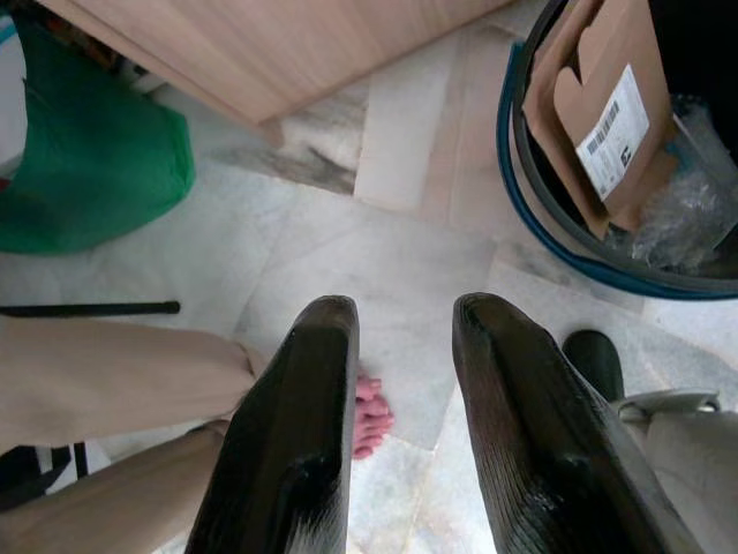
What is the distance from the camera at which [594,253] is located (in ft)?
1.373

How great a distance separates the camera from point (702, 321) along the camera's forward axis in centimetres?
56.6

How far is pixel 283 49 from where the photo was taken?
0.545 m

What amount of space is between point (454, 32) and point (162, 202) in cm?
55.8

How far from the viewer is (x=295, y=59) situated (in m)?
0.572

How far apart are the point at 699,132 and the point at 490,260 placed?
0.276m

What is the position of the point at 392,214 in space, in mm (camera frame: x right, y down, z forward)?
(26, -91, 705)

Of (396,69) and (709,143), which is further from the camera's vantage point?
(396,69)

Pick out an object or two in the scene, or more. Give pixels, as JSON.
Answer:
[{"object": "green bag", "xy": [91, 173]}]

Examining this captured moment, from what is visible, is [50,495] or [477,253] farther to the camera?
[477,253]

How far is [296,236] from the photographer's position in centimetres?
75.5

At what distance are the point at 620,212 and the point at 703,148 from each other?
0.369 feet

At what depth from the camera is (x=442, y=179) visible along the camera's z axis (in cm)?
68.7

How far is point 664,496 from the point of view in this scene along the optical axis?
5.6 centimetres

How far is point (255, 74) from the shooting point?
22.68 inches

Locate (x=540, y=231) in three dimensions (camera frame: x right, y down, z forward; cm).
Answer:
(16.6, -4.4, 47.2)

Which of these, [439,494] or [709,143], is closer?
[709,143]

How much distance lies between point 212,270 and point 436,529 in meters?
0.536
